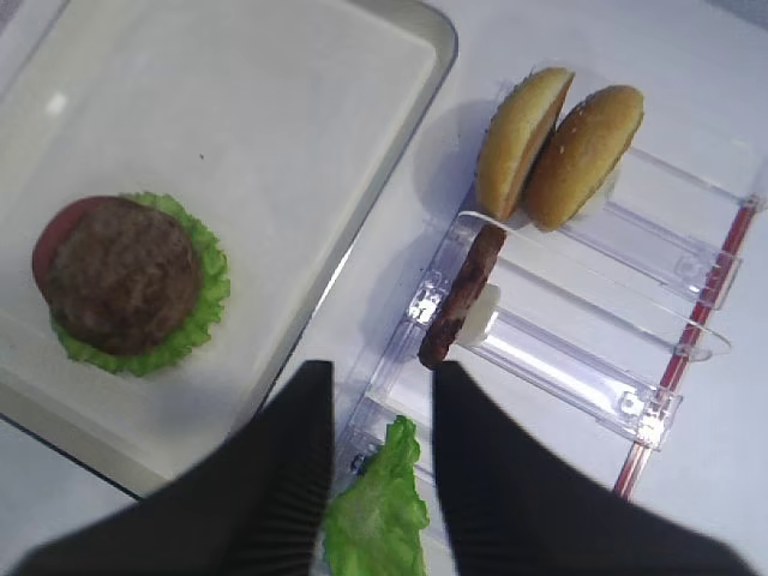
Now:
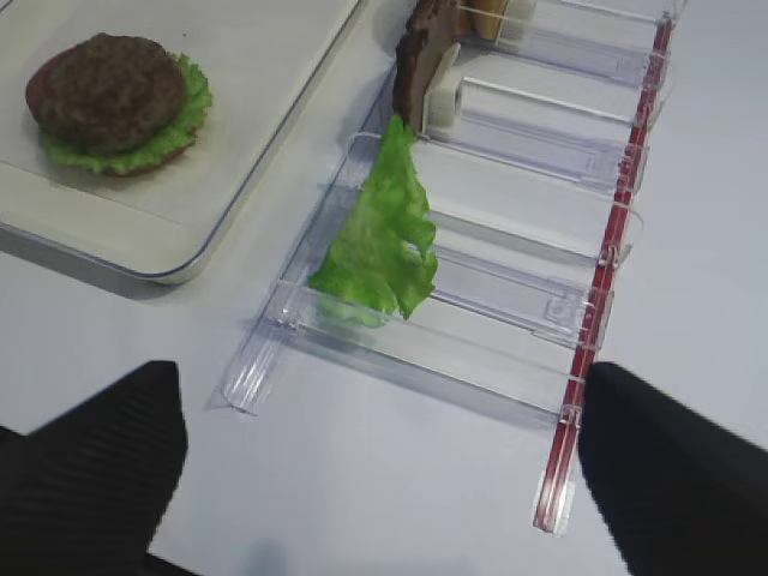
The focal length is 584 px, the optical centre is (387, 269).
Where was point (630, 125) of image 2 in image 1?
[675, 350]
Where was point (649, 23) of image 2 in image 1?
[732, 199]
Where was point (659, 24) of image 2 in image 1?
[742, 205]
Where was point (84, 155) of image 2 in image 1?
[100, 351]
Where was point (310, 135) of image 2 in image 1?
[332, 316]
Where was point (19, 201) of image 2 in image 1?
[36, 370]
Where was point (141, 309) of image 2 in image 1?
hidden
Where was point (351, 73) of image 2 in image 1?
[383, 235]
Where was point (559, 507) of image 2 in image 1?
out of view
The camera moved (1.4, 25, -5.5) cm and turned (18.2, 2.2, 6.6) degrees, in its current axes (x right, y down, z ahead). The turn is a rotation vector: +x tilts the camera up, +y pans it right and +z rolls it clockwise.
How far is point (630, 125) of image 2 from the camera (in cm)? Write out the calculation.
Match in image 1: (675, 350)
Lens distortion: small
Without the rotation = (675, 350) rotated by (-18.2, -2.2, -6.6) degrees = (691, 514)
Disparity in y = 514 - 125 = 389 px
Pixels from centre = 514 - 269 = 245 px
Depth = (focal length * move down - pixels from centre * move ahead) / disparity = (584 * 25 - 245 * (-5.5)) / 389 = (14600 - (-1347.5)) / 389 = 15947.5 / 389 = 41.0 cm
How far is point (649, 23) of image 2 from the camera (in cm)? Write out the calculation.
Match in image 1: (732, 199)
Lens distortion: small
Without the rotation = (732, 199) rotated by (-18.2, -2.2, -6.6) degrees = (704, 348)
Disparity in y = 348 - 23 = 325 px
Pixels from centre = 348 - 269 = 79 px
Depth = (focal length * move down - pixels from centre * move ahead) / disparity = (584 * 25 - 79 * (-5.5)) / 325 = (14600 - (-434.5)) / 325 = 15034.5 / 325 = 46.3 cm
